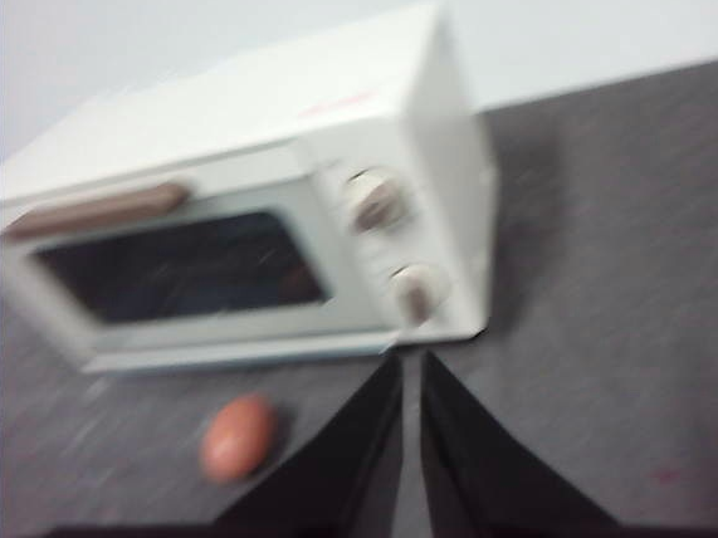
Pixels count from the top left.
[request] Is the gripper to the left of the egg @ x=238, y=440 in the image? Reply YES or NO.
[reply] NO
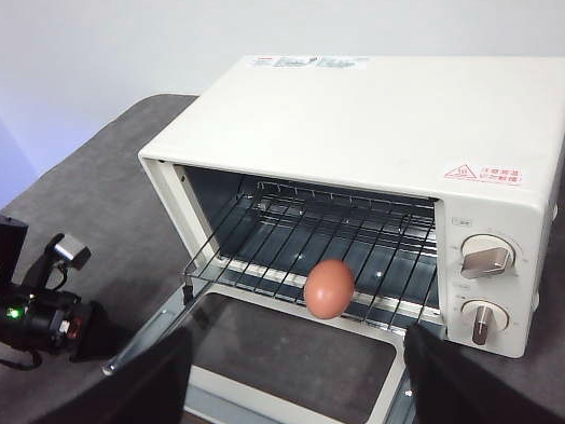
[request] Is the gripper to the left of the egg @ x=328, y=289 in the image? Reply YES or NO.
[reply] YES
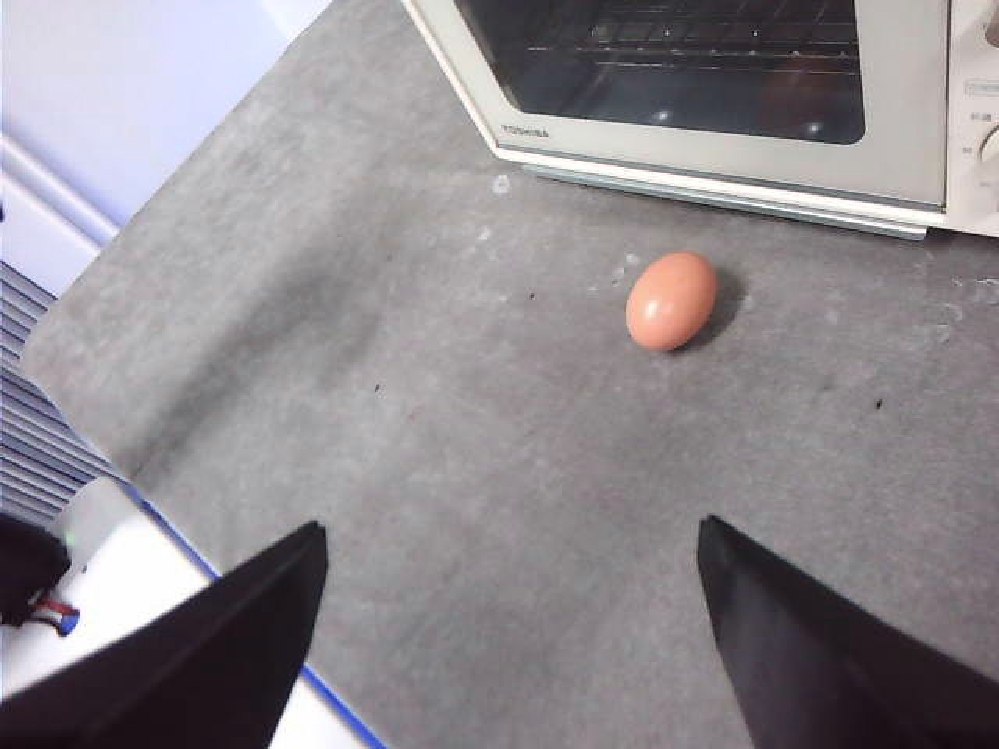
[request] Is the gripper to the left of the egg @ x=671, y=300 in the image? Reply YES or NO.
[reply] YES
